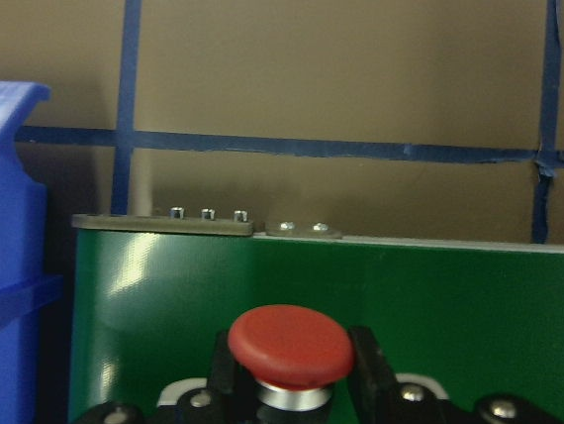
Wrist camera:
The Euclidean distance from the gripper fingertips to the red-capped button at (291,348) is 3.1 centimeters.
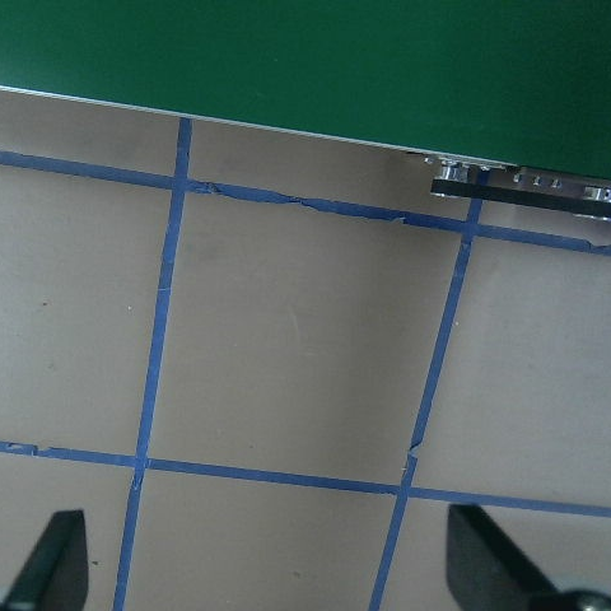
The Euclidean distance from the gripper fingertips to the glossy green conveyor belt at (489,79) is 34.3 centimeters.
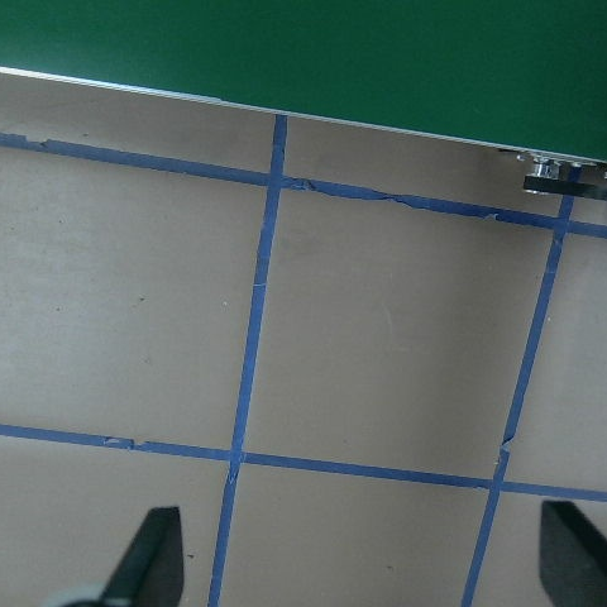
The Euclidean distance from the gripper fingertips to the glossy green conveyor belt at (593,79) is 35.1 centimeters.
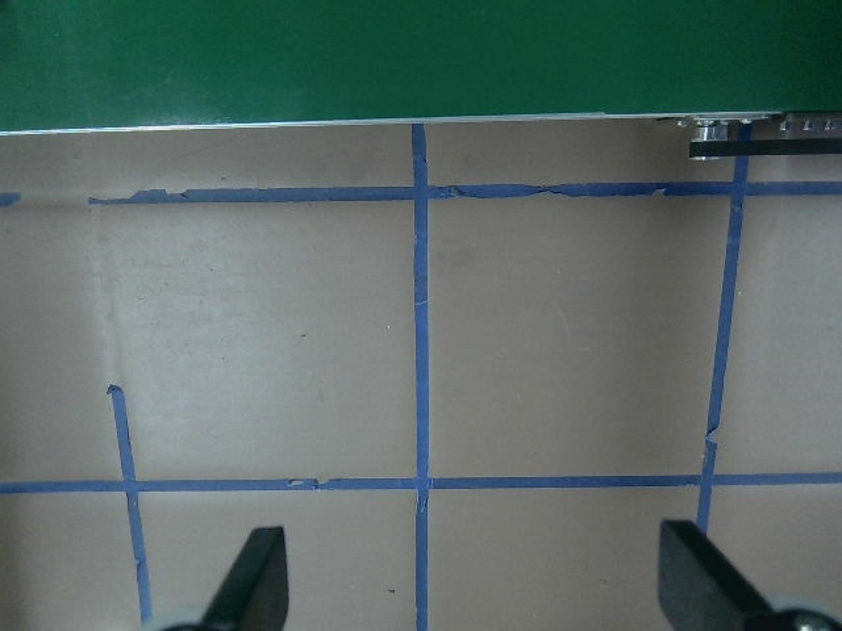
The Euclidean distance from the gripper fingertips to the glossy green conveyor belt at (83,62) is 36.7 centimeters.
